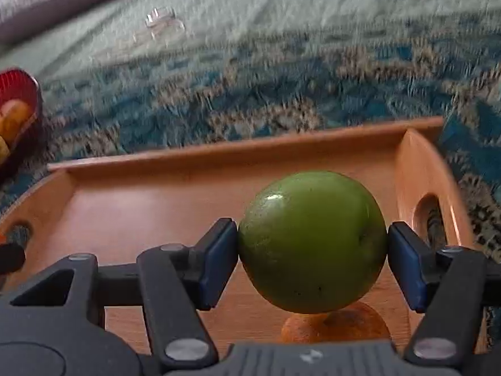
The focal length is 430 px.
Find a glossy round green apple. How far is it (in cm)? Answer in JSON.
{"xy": [313, 241], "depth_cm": 12.2}
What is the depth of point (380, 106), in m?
0.39
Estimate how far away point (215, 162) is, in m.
0.35
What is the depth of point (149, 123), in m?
0.45
